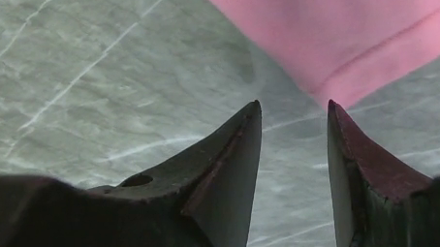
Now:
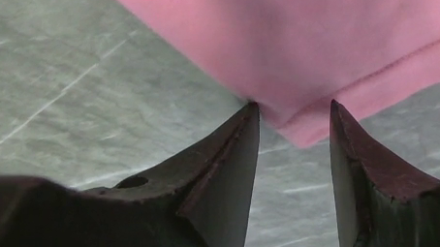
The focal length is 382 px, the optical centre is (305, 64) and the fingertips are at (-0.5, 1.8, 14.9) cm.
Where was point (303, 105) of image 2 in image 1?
[335, 67]
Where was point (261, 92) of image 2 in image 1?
[293, 53]
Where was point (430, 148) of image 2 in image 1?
out of view
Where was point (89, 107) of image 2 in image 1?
[128, 70]
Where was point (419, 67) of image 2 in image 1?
out of view
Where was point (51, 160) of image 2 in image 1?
[91, 129]
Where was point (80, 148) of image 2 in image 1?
[118, 116]
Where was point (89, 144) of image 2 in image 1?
[126, 112]
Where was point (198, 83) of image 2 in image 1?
[233, 44]
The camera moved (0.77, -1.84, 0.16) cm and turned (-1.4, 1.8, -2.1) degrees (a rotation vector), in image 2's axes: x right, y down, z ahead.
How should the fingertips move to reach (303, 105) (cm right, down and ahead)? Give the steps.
Match in image 1: (335, 67)
Lens distortion: small
Without the rotation = (335, 67) rotated by (1.4, -1.8, 2.1) degrees = (323, 59)
Parallax in y = 59 − 105 = -46 px
Pixels from centre = 59 − 64 = -5 px
Depth = (focal length × move down − pixels from centre × move ahead) ÷ parallax = (382 × (-1.84) − (-5) × 0.16) ÷ (-46) = (-702.88 − (-0.8)) ÷ (-46) = -702.08 ÷ (-46) = 15.3 cm
Right of the camera = (x − centre x) × depth ÷ focal length = (303 − 305) × 15.3 ÷ 382 = -0.1 cm
Down from the camera = (y − centre y) × depth ÷ focal length = (105 − 64) × 15.3 ÷ 382 = 1.6 cm
Offset = (right, down, depth) − fingertips = (-0.1, 1.6, 15.3) − (-0.5, 1.8, 14.9) = (0.4, -0.2, 0.4) cm
Would the fingertips close on that exact spot? yes
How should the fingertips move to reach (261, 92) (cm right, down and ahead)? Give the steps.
Match in image 1: (293, 53)
Lens distortion: small
Without the rotation = (293, 53) rotated by (1.4, -1.8, 2.1) degrees = (282, 43)
Parallax in y = 43 − 92 = -49 px
Pixels from centre = 43 − 64 = -21 px
Depth = (focal length × move down − pixels from centre × move ahead) ÷ parallax = (382 × (-1.84) − (-21) × 0.16) ÷ (-49) = (-702.88 − (-3.36)) ÷ (-49) = -699.52 ÷ (-49) = 14.3 cm
Right of the camera = (x − centre x) × depth ÷ focal length = (261 − 305) × 14.3 ÷ 382 = -1.6 cm
Down from the camera = (y − centre y) × depth ÷ focal length = (92 − 64) × 14.3 ÷ 382 = 1.0 cm
Offset = (right, down, depth) − fingertips = (-1.6, 1.0, 14.3) − (-0.5, 1.8, 14.9) = (-1.1, -0.8, -0.6) cm
Would the fingertips close on that exact spot? maybe
